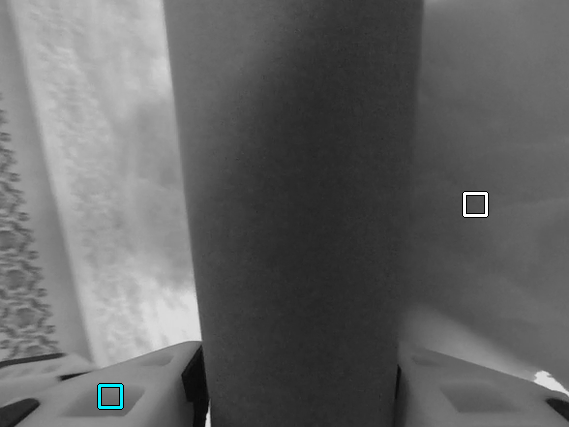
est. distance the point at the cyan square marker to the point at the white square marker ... 9.1 cm
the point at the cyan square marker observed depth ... 7.1 cm
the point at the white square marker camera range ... 9.4 cm
